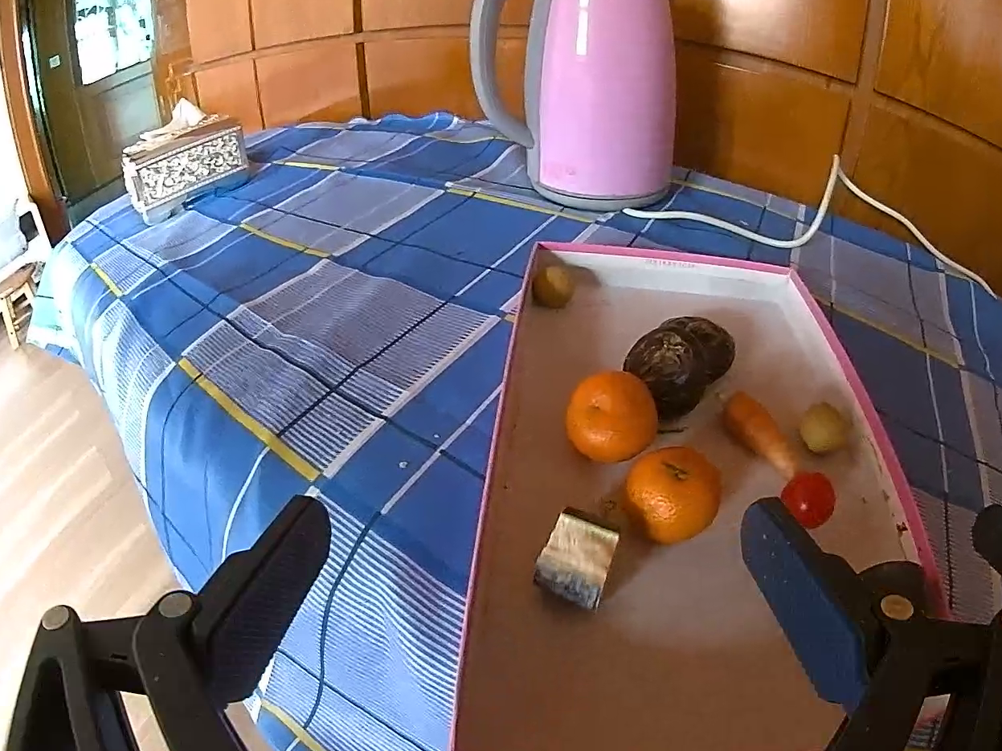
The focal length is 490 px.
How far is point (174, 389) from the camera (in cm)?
26.2
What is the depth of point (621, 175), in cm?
42.4
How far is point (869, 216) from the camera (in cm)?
45.9
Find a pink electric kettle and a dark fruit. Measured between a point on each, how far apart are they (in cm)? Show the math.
Pink electric kettle: at (599, 128), depth ≈ 40.0 cm
Dark fruit: at (665, 361), depth ≈ 23.4 cm
Offset in the image plane ≈ 20.1 cm
Depth offset = 40.0 − 23.4 = 16.6 cm
Straight-line distance = √(offset in the image plane² + depth offset²) = √(20.1² + 16.6²) = 26.1 cm
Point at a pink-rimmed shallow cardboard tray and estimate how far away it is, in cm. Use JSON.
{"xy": [679, 683], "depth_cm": 14.4}
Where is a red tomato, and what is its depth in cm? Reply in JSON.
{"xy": [808, 495], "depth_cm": 18.3}
